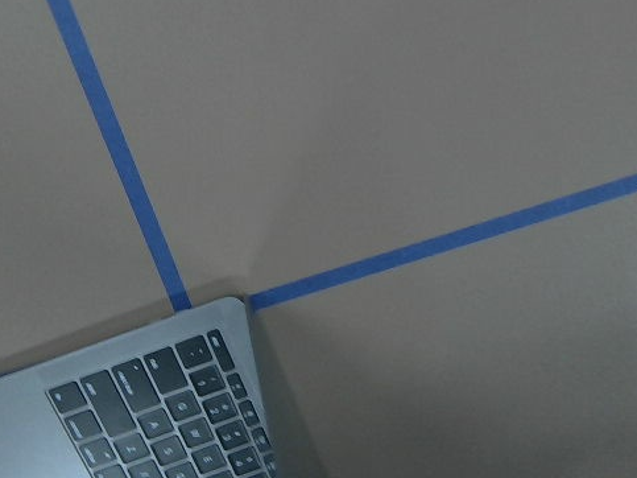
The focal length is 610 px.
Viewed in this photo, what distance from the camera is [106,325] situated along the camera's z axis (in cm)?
32.5

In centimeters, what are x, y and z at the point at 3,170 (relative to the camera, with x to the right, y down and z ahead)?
(-15.6, -3.4, 30.1)

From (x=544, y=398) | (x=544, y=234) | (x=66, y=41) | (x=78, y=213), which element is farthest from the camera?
(x=544, y=398)

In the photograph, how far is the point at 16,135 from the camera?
29.7 centimetres

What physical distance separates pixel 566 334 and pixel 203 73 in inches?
9.85

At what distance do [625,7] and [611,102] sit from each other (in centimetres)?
4.7

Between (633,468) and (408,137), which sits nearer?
(408,137)

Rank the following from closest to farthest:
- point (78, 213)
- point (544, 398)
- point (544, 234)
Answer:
1. point (78, 213)
2. point (544, 234)
3. point (544, 398)

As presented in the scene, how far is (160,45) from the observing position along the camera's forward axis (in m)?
0.295

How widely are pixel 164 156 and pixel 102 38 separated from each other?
6.2 cm

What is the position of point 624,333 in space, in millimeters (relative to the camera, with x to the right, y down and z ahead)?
(181, 56, 364)

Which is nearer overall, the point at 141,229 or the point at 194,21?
the point at 194,21

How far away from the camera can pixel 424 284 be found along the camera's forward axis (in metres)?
0.341

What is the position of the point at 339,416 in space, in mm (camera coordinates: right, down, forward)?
(13, 106, 363)

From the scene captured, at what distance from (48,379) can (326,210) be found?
0.561 ft

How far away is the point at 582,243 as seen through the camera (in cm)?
34.5

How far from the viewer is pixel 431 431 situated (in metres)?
0.370

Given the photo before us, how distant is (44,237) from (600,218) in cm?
29.8

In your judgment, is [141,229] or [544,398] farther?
[544,398]

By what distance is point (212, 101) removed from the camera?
0.994ft

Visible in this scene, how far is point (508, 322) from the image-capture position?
0.353m

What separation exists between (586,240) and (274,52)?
0.199m

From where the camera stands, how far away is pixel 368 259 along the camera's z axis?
1.089 feet
